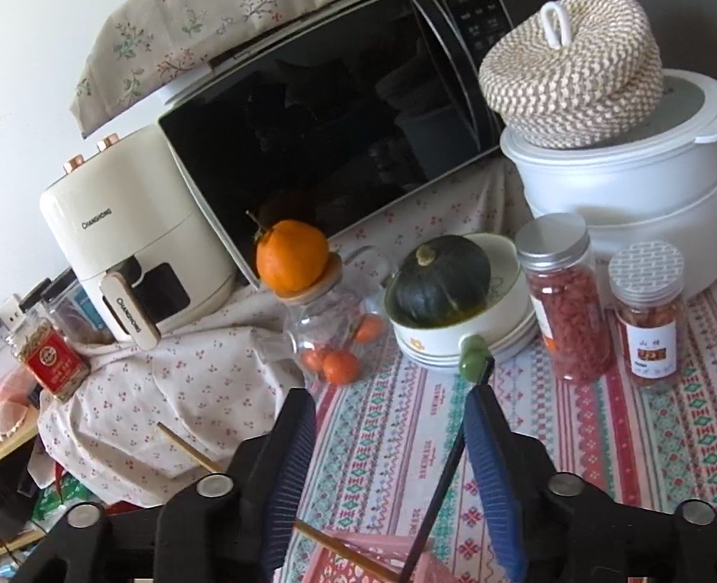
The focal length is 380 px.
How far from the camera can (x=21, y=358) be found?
59.4 centimetres

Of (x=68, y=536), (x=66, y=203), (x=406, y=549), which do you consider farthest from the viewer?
(x=66, y=203)

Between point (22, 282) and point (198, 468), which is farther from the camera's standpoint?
point (22, 282)

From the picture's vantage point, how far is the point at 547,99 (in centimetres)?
29.0

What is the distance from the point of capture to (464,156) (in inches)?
22.60

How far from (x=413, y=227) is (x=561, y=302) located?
328 millimetres

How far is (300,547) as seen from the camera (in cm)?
37.0

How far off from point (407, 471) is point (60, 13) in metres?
0.98

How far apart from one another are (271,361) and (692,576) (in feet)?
1.99

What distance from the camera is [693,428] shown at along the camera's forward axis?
27.2cm

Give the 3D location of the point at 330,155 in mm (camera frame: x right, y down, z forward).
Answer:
(-35, -167, 539)

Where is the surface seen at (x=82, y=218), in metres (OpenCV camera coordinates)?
(-0.393, -0.099, 0.548)

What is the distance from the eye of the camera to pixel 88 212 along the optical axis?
0.55 meters

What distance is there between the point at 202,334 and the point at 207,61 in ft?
1.22

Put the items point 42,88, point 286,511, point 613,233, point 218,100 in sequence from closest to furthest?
point 286,511 → point 613,233 → point 218,100 → point 42,88

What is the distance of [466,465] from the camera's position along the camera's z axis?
0.37m

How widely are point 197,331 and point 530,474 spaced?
61.2 centimetres

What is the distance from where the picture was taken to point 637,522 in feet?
0.21

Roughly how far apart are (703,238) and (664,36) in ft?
1.09

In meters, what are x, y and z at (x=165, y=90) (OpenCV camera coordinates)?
(-0.229, -0.229, 0.455)

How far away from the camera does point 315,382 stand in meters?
0.56

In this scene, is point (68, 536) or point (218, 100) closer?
point (68, 536)
